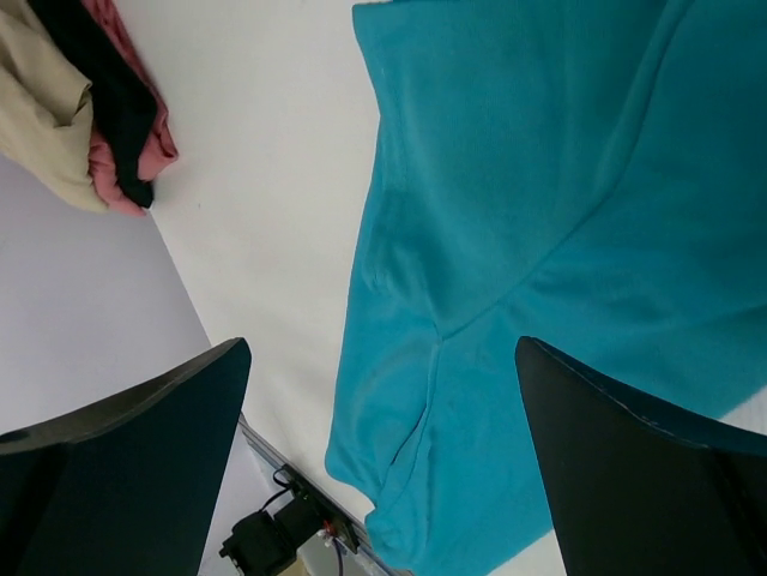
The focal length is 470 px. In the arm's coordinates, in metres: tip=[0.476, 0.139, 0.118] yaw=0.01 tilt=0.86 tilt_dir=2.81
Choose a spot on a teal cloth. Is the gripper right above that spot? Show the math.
Teal cloth: at (568, 195)
Going straight down, the gripper lands at: (540, 249)
Error right in the picture ≈ 0.005 m
Error up in the picture ≈ 0.026 m
Picture right, in the arm's axes = (cos(yaw), sin(yaw)) = (cos(0.01), sin(0.01)) = (1.000, 0.010)
Picture up, in the arm's axes = (-sin(yaw), cos(yaw)) = (-0.010, 1.000)
Move = error right × picture right + error up × picture up = 0.005 × (1.000, 0.010) + 0.026 × (-0.010, 1.000) = (0.005, 0.026) m
Goal = tip + move = (0.476, 0.139) + (0.005, 0.026) = (0.481, 0.165) m
Distance to move = √(0.005² + 0.026²) = 0.026 m
Lined up (within 0.02 m)? 0.026 ≥ 0.02, so no
